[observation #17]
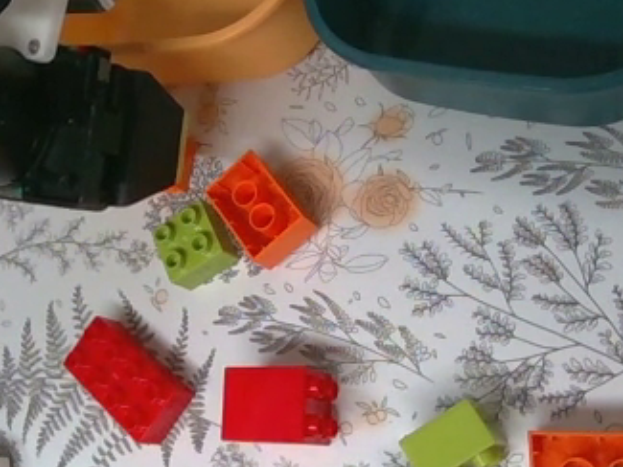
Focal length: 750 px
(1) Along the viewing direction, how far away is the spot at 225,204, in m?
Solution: 0.365 metres
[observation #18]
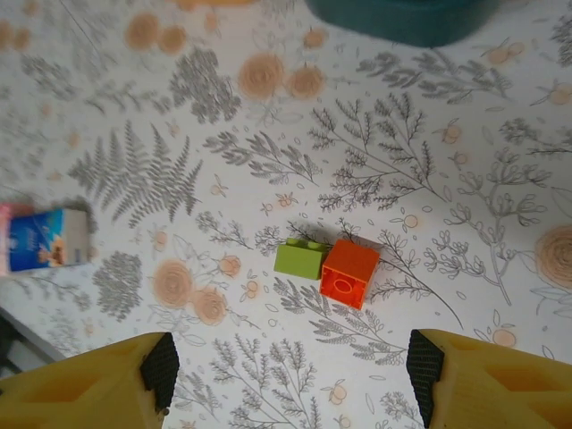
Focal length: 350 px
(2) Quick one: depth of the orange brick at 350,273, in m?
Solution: 0.225 metres
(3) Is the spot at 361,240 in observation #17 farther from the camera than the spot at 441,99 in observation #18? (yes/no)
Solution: yes
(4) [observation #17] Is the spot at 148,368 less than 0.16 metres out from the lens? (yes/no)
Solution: no
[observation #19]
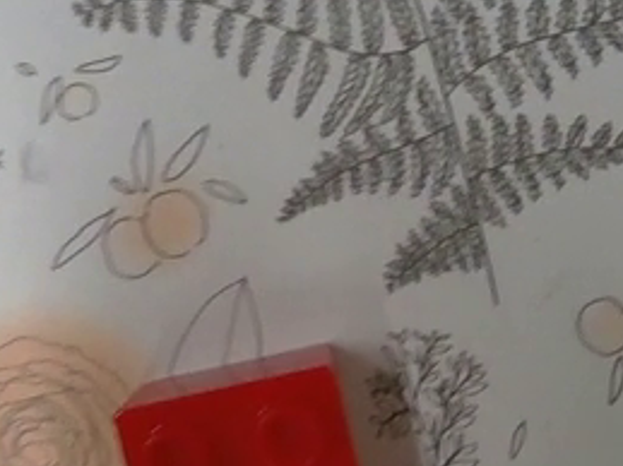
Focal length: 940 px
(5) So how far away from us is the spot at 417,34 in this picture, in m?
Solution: 0.144 metres
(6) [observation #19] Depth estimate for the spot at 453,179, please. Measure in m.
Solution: 0.145 metres
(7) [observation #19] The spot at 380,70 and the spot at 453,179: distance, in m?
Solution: 0.020 metres
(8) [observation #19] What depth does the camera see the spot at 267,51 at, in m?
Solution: 0.145 metres
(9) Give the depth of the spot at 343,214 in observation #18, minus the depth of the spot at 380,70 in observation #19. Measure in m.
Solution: 0.117 metres
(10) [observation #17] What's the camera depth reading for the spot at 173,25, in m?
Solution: 0.429 metres
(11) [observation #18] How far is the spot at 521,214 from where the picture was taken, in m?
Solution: 0.225 metres
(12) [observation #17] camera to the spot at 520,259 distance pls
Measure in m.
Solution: 0.323 metres
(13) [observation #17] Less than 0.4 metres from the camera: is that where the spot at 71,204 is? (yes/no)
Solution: yes
